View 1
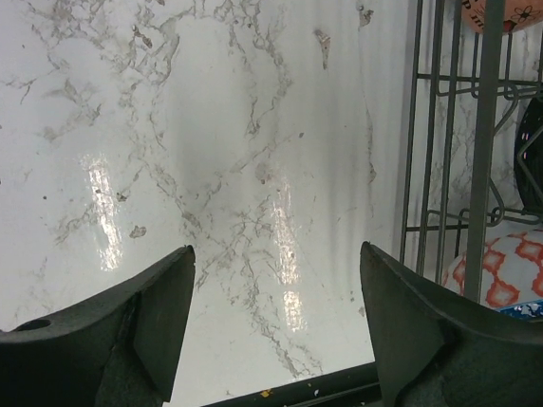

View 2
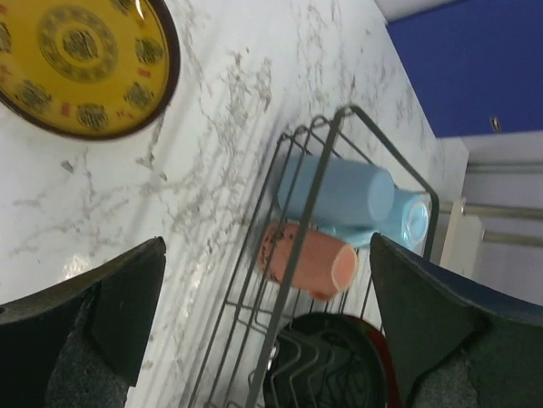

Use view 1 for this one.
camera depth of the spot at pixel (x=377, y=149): 0.28 m
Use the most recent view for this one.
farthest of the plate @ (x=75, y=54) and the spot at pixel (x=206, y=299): the spot at pixel (x=206, y=299)
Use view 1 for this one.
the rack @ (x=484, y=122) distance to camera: 0.17 m
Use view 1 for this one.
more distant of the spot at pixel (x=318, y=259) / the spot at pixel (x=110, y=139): the spot at pixel (x=318, y=259)
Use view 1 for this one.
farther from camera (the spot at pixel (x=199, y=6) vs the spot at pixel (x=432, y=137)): the spot at pixel (x=432, y=137)
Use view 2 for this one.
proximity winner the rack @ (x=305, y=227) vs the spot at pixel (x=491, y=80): the rack @ (x=305, y=227)
